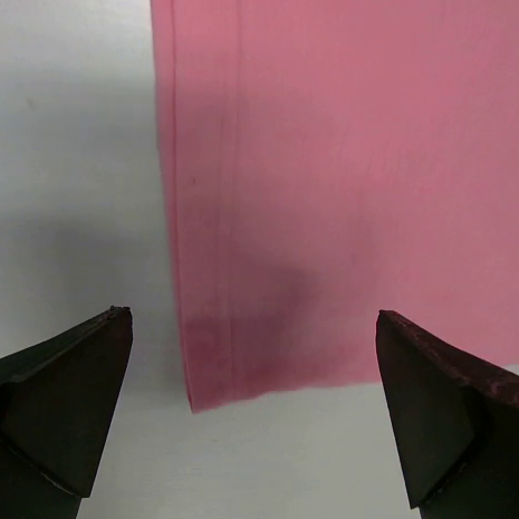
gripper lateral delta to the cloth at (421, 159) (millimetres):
right by 70
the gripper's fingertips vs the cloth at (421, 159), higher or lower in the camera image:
lower
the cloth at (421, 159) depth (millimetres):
185
